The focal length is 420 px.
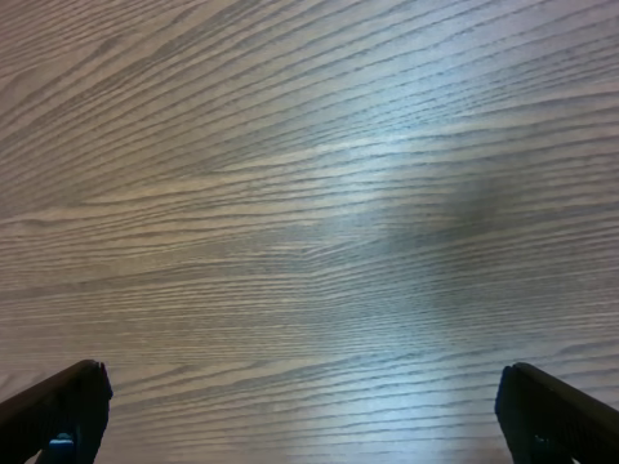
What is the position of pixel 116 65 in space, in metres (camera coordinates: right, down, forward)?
(-0.155, -0.134, 0.332)

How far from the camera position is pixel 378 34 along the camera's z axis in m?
0.27

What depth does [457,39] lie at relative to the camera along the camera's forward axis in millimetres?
262

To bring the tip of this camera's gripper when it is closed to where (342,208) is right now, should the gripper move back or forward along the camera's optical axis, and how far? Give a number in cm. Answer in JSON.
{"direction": "forward", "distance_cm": 21.1}

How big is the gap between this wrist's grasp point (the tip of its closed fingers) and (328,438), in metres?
0.29

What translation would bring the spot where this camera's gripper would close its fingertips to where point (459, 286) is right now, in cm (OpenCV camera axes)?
(10.7, 0.4, 20.0)

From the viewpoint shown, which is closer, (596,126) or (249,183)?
(596,126)

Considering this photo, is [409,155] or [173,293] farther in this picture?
[173,293]

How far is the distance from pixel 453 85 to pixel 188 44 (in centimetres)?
19.4

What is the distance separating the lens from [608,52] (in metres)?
0.24

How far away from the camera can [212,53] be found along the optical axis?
30.8cm

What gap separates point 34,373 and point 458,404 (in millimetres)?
423

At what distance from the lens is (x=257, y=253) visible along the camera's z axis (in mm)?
333

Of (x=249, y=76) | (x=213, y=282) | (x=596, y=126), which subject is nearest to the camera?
(x=596, y=126)

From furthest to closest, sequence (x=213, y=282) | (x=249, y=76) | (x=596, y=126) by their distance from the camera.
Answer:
1. (x=213, y=282)
2. (x=249, y=76)
3. (x=596, y=126)

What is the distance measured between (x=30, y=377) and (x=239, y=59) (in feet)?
1.31

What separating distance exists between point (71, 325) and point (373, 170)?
330 mm

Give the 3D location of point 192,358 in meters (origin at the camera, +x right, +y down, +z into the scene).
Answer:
(-0.105, 0.114, 0.374)

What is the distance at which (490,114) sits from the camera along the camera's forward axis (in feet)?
0.87

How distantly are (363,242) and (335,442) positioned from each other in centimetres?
17.6

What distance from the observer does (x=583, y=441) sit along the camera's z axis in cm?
6.8

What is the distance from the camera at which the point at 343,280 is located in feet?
1.04

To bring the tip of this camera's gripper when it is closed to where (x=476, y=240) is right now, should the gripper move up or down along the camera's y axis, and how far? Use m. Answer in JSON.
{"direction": "up", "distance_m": 0.029}

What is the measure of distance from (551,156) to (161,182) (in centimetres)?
28.5

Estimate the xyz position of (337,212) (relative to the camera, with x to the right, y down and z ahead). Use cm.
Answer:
(2.0, -1.5, 30.8)

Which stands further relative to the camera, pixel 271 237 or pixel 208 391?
pixel 208 391

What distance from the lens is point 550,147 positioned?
26.1 cm
